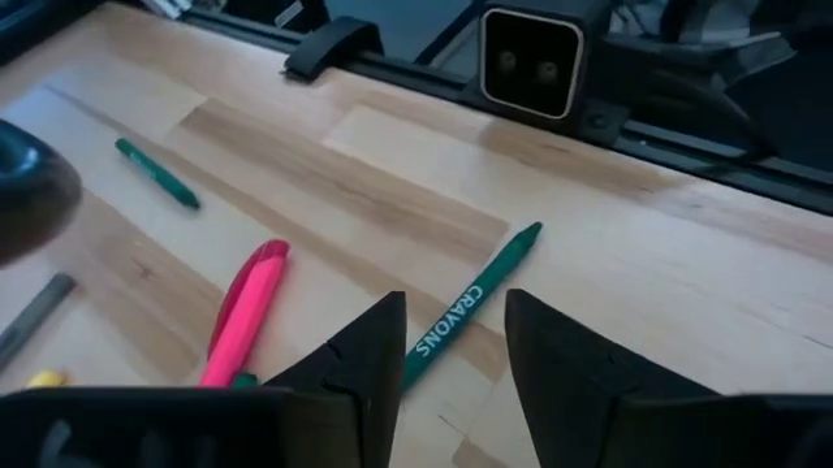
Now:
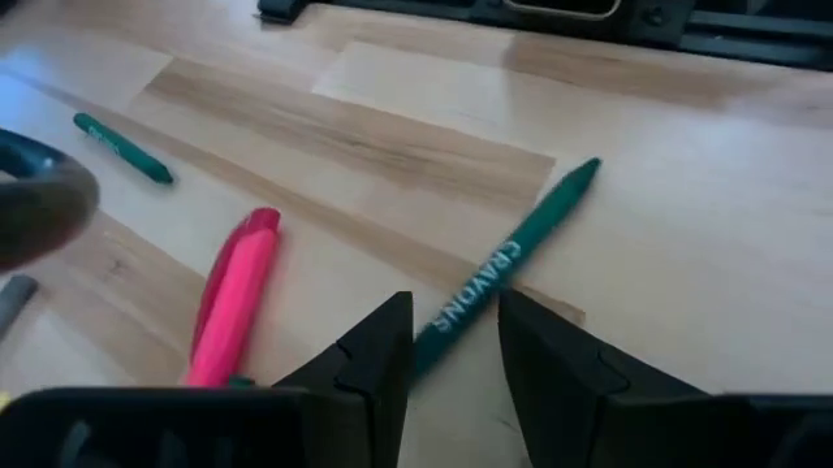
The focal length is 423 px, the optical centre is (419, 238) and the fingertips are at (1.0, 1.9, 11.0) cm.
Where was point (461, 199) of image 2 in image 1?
[434, 249]
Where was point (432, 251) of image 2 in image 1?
[412, 290]
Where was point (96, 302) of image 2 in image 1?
[126, 302]
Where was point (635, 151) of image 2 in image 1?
[570, 222]
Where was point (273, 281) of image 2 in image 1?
[280, 299]
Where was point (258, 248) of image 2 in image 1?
[270, 272]
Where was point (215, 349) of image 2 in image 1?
[229, 350]
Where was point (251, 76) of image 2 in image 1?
[273, 124]
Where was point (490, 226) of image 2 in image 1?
[456, 274]
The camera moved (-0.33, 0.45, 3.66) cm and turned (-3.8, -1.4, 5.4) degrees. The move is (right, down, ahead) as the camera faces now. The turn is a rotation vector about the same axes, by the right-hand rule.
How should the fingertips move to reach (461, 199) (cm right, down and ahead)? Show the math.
Match in image 1: (434, 249)
Lens distortion: small
With the camera's turn undone = (434, 249) rotated by (3.8, 1.4, -5.4) degrees = (444, 219)
Parallax in y = 219 - 199 = 20 px
Pixels from centre = 219 - 238 = -19 px
Depth = (focal length * move down - pixels from centre * move ahead) / parallax = (423 * 0.45 - (-19) * 3.66) / 20 = (190.35 - (-69.54)) / 20 = 259.89 / 20 = 13.0 cm
Right of the camera = (x - centre x) * depth / focal length = (461 - 419) * 13.0 / 423 = 1.3 cm
Down from the camera = (y - centre y) * depth / focal length = (199 - 238) * 13.0 / 423 = -1.2 cm
From the fingertips = (right, down, depth) - fingertips = (1.3, -1.2, 13.0) - (1.0, 1.9, 11.0) = (0.3, -3.1, 2.0) cm
If I closed now, would that point be between the fingertips? no
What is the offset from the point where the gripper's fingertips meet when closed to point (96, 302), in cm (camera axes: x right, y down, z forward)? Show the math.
Match in image 1: (126, 302)
Lens distortion: small
With the camera's turn undone = (126, 302) rotated by (3.8, 1.4, -5.4) degrees = (150, 299)
Parallax in x = 150 - 96 = 54 px
Pixels from centre = 150 - 419 = -269 px
Depth = (focal length * move right - pixels from centre * move ahead) / parallax = (423 * (-0.33) - (-269) * 3.66) / 54 = (-139.59 - (-984.54)) / 54 = 844.95 / 54 = 15.6 cm
Right of the camera ~ -12.1 cm
Down from the camera ~ 2.4 cm
From the fingertips = (right, down, depth) - fingertips = (-12.1, 2.4, 15.6) - (1.0, 1.9, 11.0) = (-13.1, 0.5, 4.6) cm
If I closed now, would that point be between the fingertips? no
